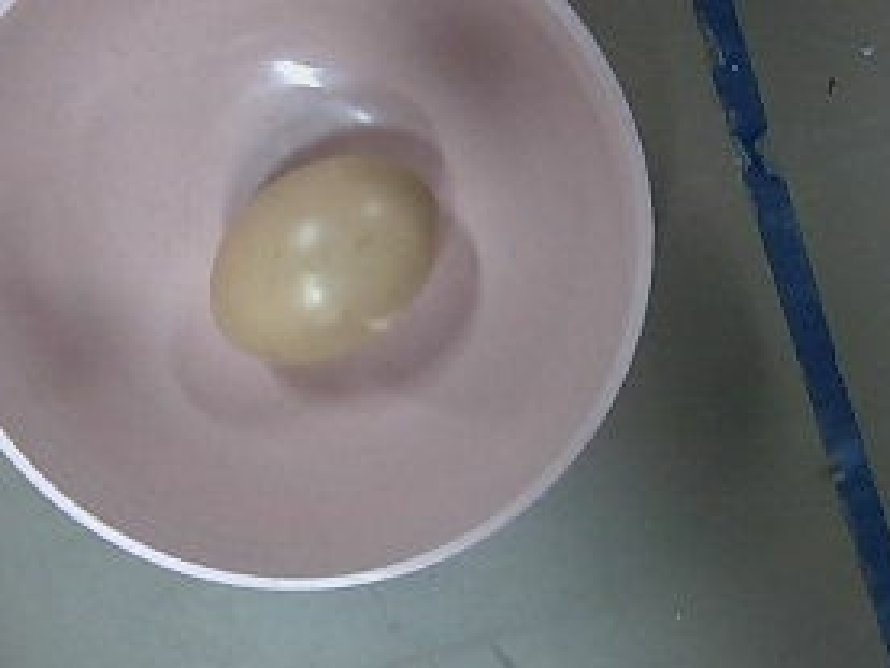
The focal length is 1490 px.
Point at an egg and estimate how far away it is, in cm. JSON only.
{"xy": [324, 259], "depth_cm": 32.9}
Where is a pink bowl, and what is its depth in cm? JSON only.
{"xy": [230, 27], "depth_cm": 33.7}
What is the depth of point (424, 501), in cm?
34.3
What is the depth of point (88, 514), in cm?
31.8
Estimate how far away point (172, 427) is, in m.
0.352
